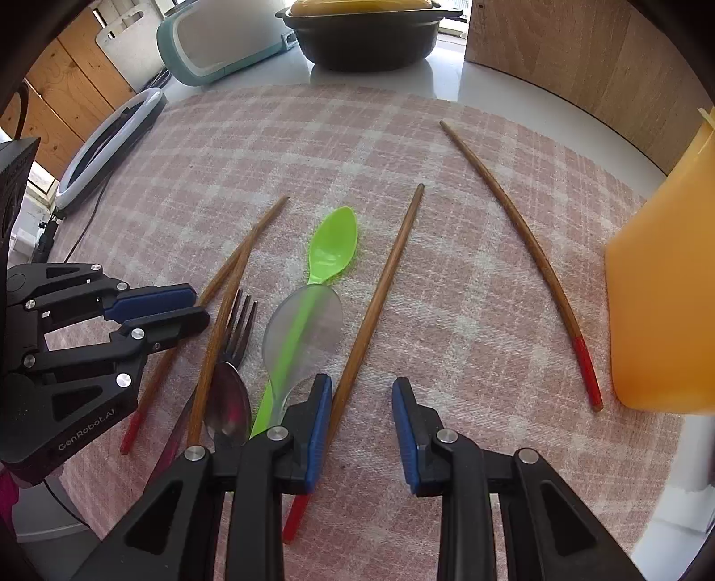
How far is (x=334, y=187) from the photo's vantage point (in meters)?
0.16

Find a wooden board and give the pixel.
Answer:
[581, 54]

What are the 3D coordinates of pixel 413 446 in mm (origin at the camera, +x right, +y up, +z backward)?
(16, -41, -76)

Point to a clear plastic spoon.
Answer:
(304, 331)

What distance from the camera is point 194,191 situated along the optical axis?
0.577 feet

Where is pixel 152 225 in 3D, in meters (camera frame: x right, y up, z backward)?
(-0.175, 0.072, -0.174)

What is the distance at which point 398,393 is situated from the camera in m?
0.11

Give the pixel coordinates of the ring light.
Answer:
(107, 143)

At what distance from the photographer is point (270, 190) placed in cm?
16.5

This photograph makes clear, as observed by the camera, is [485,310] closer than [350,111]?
Yes

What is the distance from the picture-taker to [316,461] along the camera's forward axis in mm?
74

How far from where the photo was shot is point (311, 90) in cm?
19.5

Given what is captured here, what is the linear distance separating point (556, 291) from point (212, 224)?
222 millimetres

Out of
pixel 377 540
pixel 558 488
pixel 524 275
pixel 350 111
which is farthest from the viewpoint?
pixel 350 111

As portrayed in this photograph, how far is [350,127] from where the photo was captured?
0.571ft

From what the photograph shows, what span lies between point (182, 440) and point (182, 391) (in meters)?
0.03

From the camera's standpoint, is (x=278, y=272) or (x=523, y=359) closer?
(x=523, y=359)

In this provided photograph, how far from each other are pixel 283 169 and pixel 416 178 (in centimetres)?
9.2

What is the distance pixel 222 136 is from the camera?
0.19m

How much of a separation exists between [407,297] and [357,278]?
28 mm
